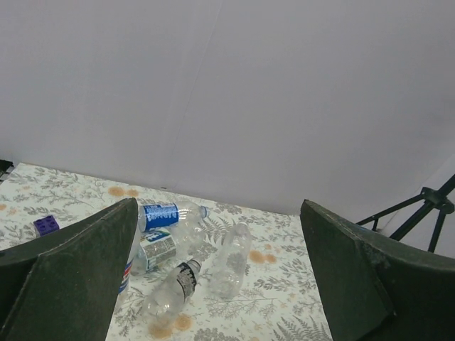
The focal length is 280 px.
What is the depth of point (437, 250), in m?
0.806
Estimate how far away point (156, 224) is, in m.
0.606
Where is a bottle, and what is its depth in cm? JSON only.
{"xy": [229, 264], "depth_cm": 64.2}
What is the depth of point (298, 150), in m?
0.759
